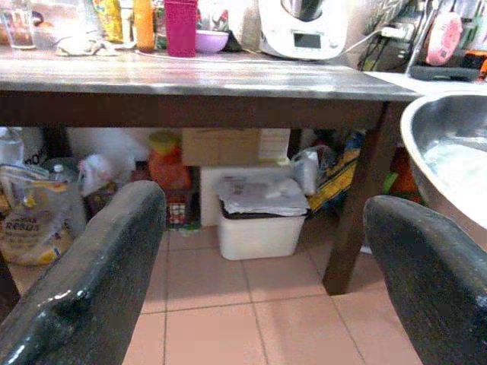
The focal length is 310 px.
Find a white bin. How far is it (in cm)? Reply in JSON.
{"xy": [246, 239], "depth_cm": 111.0}
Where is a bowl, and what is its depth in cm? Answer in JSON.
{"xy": [210, 41], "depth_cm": 98.8}
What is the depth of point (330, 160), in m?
1.19
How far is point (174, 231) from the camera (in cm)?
127.7
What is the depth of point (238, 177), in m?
1.20
